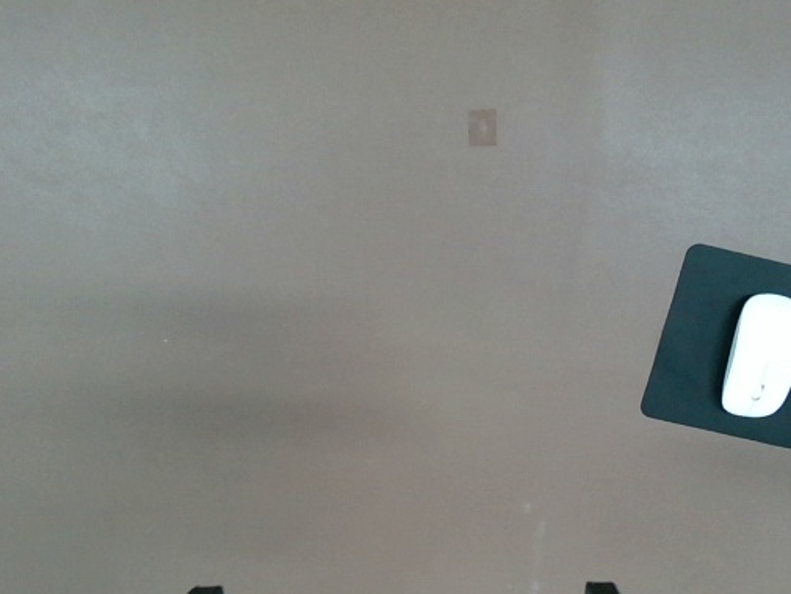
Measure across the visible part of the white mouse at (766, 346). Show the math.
Actual size ≈ 10.9 cm
Edges: (751, 416), (778, 295)
Apparent size = √((778 − 751)² + (416 − 295)²) = 124 px
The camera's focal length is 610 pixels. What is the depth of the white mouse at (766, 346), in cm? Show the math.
Distance = focal length × actual size ÷ apparent size = 610 × 10.9 ÷ 124 = 53.6 cm
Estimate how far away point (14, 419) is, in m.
0.585
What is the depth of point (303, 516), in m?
0.598
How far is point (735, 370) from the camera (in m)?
0.531
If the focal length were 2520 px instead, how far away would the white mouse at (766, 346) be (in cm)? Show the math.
Distance = focal length × actual size ÷ apparent size = 2520 × 10.9 ÷ 124 = 221.5 cm
